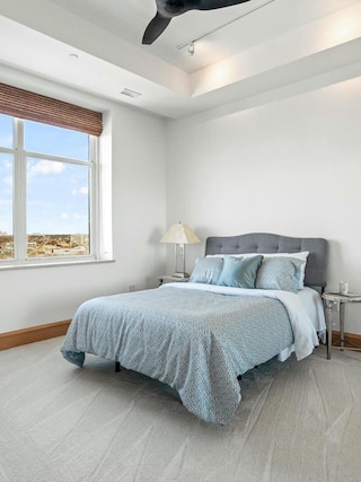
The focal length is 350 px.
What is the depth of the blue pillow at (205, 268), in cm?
366.4
